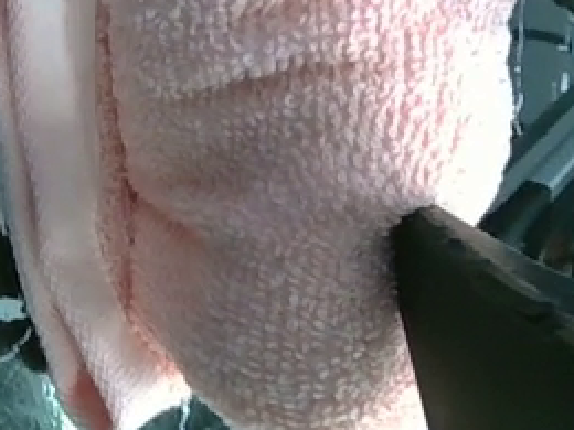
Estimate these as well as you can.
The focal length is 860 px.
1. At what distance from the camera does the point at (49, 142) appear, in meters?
0.15 m.
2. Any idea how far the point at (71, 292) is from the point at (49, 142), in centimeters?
3 cm.
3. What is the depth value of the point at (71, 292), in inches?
7 in.
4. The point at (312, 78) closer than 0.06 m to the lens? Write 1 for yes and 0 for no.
0
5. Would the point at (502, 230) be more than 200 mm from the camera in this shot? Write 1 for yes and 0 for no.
1
